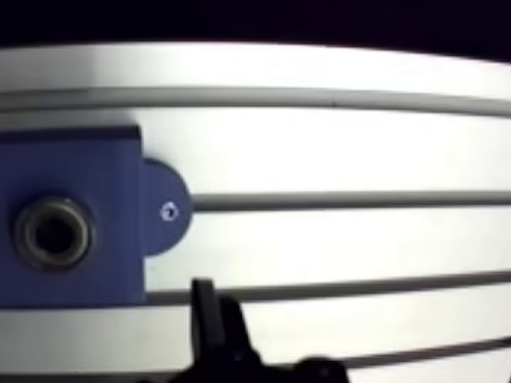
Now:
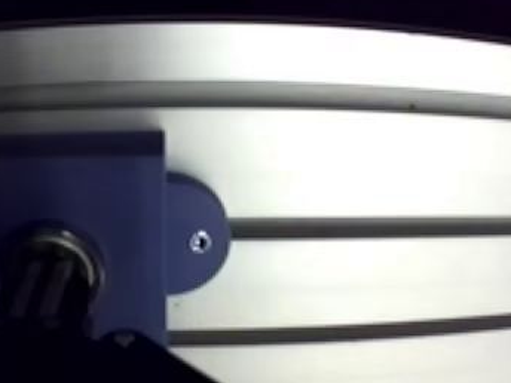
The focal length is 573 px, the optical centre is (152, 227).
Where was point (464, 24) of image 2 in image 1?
[373, 37]
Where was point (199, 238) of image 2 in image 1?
[168, 208]
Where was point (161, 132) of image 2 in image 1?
[137, 127]
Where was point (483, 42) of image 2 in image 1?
[389, 50]
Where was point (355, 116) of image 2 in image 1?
[288, 111]
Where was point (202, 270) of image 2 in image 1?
[171, 235]
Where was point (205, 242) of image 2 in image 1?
[173, 212]
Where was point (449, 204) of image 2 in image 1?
[369, 180]
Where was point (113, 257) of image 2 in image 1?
[103, 220]
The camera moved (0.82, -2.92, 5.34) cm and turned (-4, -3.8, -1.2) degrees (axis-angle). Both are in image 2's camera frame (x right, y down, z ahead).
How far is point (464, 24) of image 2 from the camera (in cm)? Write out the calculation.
Same point in image 1: (373, 37)
Lens distortion: too large to triangulate
Depth by eye ≈ 17.1 cm
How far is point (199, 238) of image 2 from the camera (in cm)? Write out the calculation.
Same point in image 1: (168, 208)
Lens distortion: small
With the camera's turn undone = (168, 208) rotated by (4, 3.8, 1.2) degrees = (207, 168)
Parallax in y = 168 − 238 = -70 px
Pixels from centre = 168 − 227 = -59 px
Depth = (focal length × move down − pixels from centre × move ahead) ÷ parallax = (573 × (-2.92) − (-59) × 5.34) ÷ (-70) = (-1673.16 − (-315.06)) ÷ (-70) = -1358.1 ÷ (-70) = 19.4 cm
